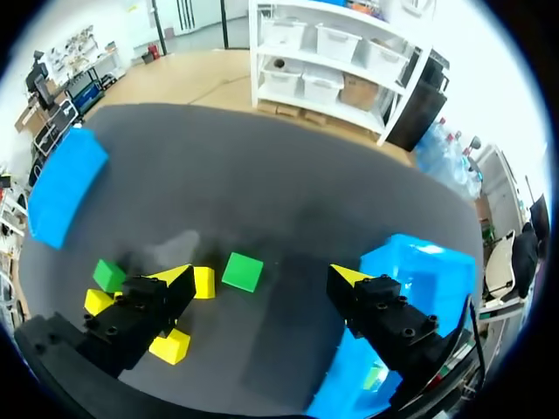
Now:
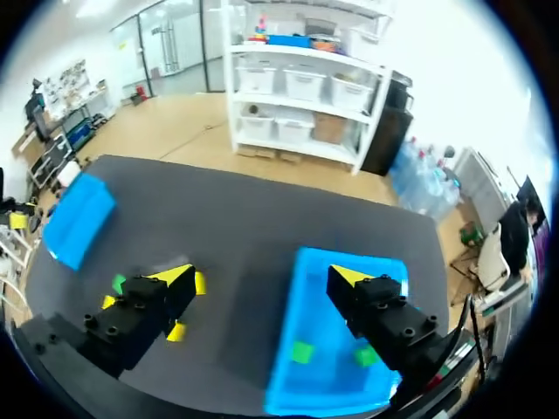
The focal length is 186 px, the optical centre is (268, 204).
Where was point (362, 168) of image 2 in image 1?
[388, 140]
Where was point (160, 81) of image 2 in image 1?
[174, 40]
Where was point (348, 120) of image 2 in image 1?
[380, 88]
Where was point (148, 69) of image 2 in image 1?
[161, 28]
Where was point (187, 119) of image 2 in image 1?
[203, 74]
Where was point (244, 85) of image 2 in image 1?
[269, 39]
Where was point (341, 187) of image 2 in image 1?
hidden
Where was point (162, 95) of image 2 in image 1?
[176, 52]
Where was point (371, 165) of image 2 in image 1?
[398, 138]
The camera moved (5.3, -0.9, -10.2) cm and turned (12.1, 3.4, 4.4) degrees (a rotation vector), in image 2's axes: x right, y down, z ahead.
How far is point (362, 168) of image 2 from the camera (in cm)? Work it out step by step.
Match in image 1: (388, 140)
Lens distortion: too large to triangulate
Depth ≈ 152.1 cm
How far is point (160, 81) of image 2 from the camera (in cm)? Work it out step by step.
Match in image 1: (174, 40)
Lens distortion: too large to triangulate
Depth ≈ 272.0 cm
